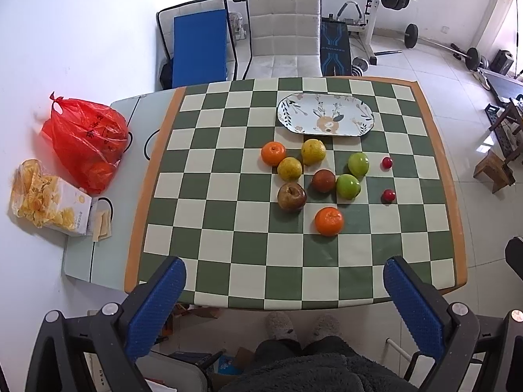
Input: In a per-half count of items, which half's total, left or right, does the green apple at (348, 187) not add to?
Output: left
Input: Which way must the camera pan, left or right, for the green apple to leave the frame without ever passing the middle?
Output: left
Input: Turning the picture 90 degrees anticlockwise into portrait, which half would hold the red plastic bag at (88, 135), the top or bottom?
Output: bottom
